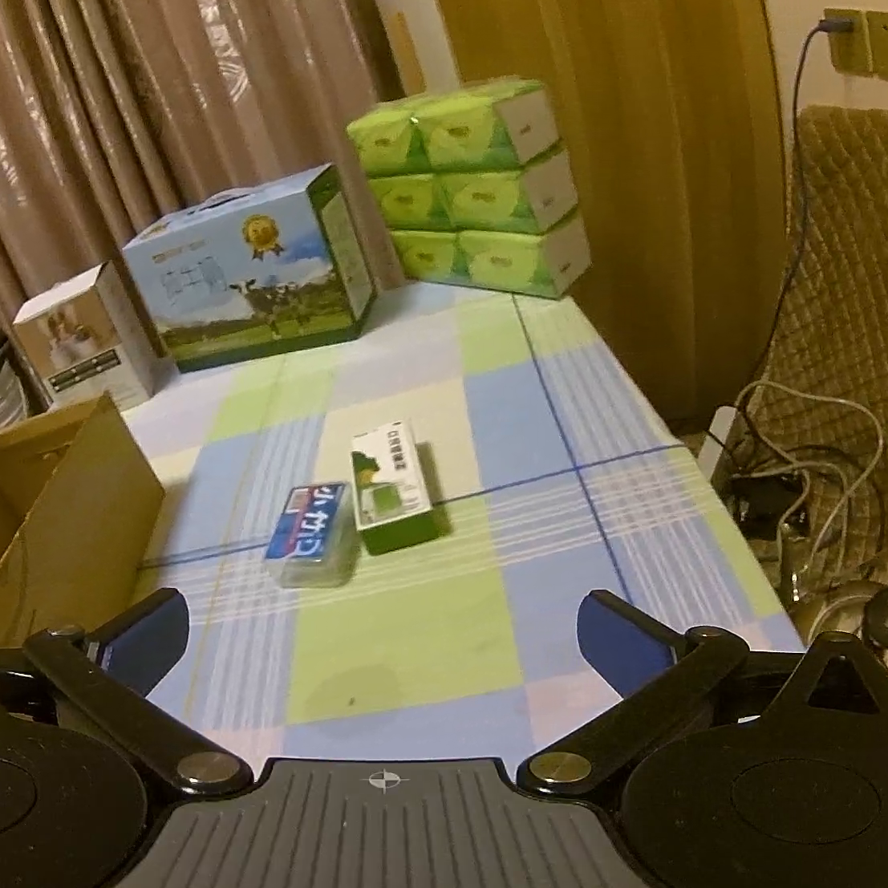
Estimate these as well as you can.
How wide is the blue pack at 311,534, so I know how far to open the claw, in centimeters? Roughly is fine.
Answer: 7
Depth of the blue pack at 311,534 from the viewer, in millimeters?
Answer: 437
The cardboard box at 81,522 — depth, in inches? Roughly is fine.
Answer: 17
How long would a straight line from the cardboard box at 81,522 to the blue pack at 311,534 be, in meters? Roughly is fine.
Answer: 0.19
